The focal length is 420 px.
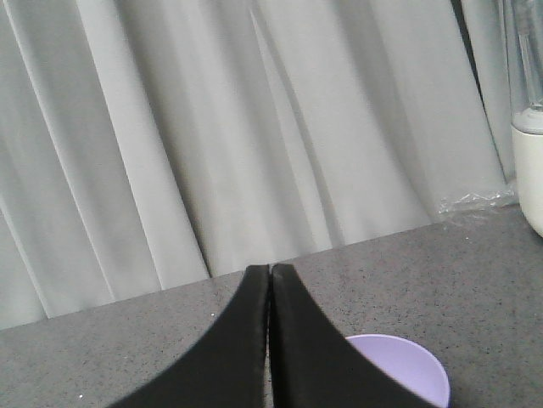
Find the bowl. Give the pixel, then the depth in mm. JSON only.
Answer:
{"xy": [407, 375], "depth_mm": 380}

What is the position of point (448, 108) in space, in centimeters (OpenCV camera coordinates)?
(30.4, -14.1, 72.4)

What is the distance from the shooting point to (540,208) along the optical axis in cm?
54.6

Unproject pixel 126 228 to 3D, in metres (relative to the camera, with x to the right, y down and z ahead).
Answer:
(-0.266, 0.069, 0.781)

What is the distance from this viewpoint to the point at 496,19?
65.1 cm

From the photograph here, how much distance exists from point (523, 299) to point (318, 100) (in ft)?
1.391

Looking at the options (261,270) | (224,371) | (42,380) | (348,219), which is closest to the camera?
(224,371)

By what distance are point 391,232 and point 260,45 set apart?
0.405 meters

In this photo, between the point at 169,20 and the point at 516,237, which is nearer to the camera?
the point at 516,237

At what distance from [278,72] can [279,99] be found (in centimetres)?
4.5

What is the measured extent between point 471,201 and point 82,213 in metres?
0.692

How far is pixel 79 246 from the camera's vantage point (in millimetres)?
801

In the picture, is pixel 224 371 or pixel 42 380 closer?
pixel 224 371

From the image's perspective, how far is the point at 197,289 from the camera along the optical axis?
2.492 feet

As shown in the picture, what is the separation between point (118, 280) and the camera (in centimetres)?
79.7

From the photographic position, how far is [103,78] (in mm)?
710

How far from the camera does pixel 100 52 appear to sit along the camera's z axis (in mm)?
700

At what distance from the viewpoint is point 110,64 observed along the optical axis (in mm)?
700
